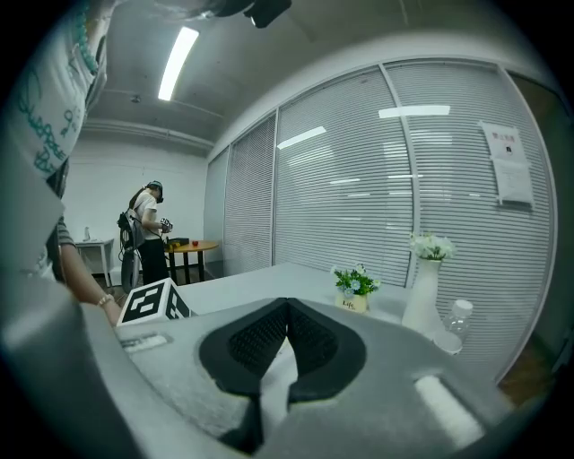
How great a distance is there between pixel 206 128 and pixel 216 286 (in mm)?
3752

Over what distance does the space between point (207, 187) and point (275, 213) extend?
7.650 feet

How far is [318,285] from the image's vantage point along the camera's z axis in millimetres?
702

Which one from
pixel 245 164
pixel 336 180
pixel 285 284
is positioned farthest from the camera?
pixel 245 164

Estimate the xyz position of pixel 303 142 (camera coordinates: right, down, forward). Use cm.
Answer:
(13.7, -79.6, 108.1)

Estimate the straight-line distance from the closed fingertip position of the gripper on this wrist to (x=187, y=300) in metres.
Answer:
0.58

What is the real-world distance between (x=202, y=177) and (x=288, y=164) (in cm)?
263.9

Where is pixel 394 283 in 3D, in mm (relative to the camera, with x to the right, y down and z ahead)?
(637, 321, 659)

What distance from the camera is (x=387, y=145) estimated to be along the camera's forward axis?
662mm

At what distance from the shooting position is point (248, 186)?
63.04 inches

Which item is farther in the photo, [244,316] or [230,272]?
[230,272]

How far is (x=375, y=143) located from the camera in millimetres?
713

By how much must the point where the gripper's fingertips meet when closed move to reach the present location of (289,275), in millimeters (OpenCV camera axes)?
(13, 239, 738)

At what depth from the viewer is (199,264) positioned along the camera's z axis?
1.81 metres

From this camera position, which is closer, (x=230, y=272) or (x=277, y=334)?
(x=277, y=334)

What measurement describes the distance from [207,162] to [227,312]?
146.29 inches

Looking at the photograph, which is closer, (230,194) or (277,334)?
(277,334)

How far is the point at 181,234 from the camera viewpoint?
247.4cm

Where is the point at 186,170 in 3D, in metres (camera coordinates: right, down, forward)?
(-2.328, -1.364, 2.492)

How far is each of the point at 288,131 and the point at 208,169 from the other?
2464 millimetres

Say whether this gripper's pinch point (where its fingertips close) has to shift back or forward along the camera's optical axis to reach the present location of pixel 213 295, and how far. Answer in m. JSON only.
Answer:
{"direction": "forward", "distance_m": 0.414}

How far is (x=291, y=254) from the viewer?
3.863 ft

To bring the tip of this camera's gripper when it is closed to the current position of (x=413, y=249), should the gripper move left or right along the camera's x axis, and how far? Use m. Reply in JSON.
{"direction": "right", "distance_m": 0.379}

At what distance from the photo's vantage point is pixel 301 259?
1103mm

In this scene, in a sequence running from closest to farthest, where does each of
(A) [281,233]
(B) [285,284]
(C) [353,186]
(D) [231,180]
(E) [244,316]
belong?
(E) [244,316], (B) [285,284], (C) [353,186], (A) [281,233], (D) [231,180]

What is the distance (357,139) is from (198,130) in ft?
11.59

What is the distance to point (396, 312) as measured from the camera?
39.6 centimetres
